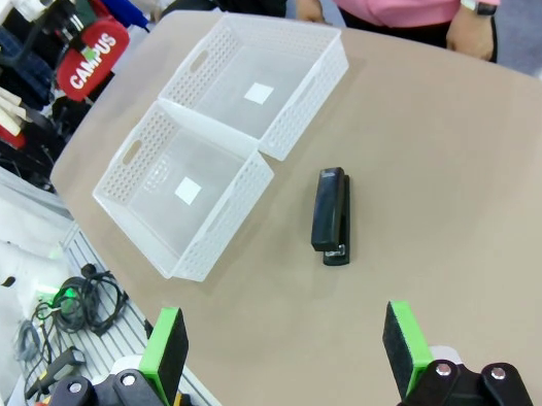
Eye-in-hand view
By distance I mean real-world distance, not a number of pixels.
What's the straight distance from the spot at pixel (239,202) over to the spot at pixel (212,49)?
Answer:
13.8 inches.
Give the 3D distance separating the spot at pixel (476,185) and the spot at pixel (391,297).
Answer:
6.6 inches.
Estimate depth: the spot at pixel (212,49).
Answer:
26.9 inches.
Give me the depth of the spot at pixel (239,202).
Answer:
20.1 inches.
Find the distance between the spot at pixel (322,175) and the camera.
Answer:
18.2 inches.
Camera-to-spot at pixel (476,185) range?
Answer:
15.7 inches.
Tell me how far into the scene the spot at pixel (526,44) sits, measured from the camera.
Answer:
52.9 inches.
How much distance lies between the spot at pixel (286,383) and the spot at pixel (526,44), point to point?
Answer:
69.7 inches.
